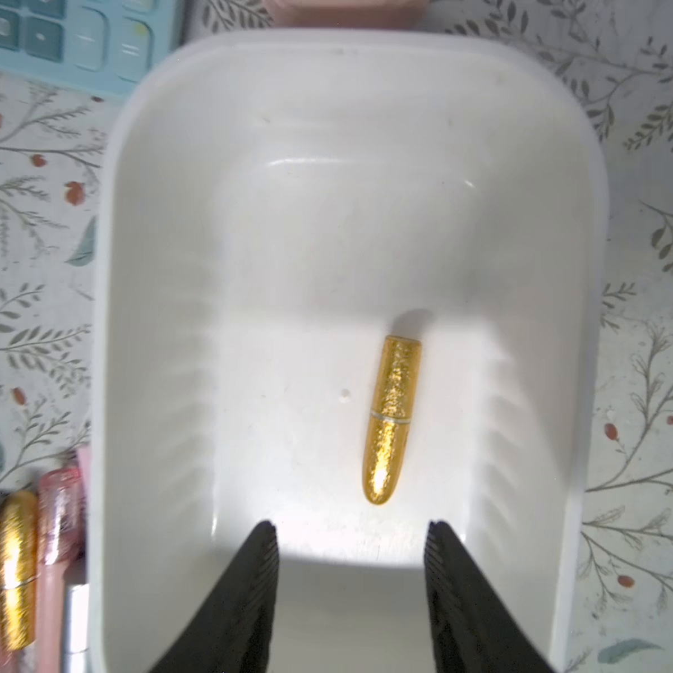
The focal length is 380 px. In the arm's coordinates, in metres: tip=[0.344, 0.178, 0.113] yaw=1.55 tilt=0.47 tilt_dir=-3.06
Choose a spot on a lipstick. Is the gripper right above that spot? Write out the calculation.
Lipstick: pixel (389, 419)
Going straight down, the gripper lands at: (368, 444)
Error right in the picture ≈ 0.010 m
Error up in the picture ≈ 0.012 m
Picture right, in the arm's axes = (cos(yaw), sin(yaw)) = (cos(1.55), sin(1.55)) = (0.021, 1.000)
Picture up, in the arm's axes = (-sin(yaw), cos(yaw)) = (-1.000, 0.021)
Move = error right × picture right + error up × picture up = 0.010 × (0.021, 1.000) + 0.012 × (-1.000, 0.021) = (-0.012, 0.010) m
Goal = tip + move = (0.344, 0.178) + (-0.012, 0.010) = (0.332, 0.188) m
Length of the move = √((-0.012)² + 0.010²) = 0.016 m
Lined up (within 0.02 m)? 0.016 < 0.02, so yes
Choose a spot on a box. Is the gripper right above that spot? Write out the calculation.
Box: pixel (161, 262)
Going straight down, the gripper lands at: (368, 444)
Error right in the picture ≈ -0.083 m
Error up in the picture ≈ 0.074 m
Picture right, in the arm's axes = (cos(yaw), sin(yaw)) = (cos(1.55), sin(1.55)) = (0.021, 1.000)
Picture up, in the arm's axes = (-sin(yaw), cos(yaw)) = (-1.000, 0.021)
Move = error right × picture right + error up × picture up = -0.083 × (0.021, 1.000) + 0.074 × (-1.000, 0.021) = (-0.076, -0.081) m
Goal = tip + move = (0.344, 0.178) + (-0.076, -0.081) = (0.268, 0.097) m
Length of the move = √((-0.076)² + (-0.081)²) = 0.111 m
Lined up (within 0.02 m)? 0.111 ≥ 0.02, so no
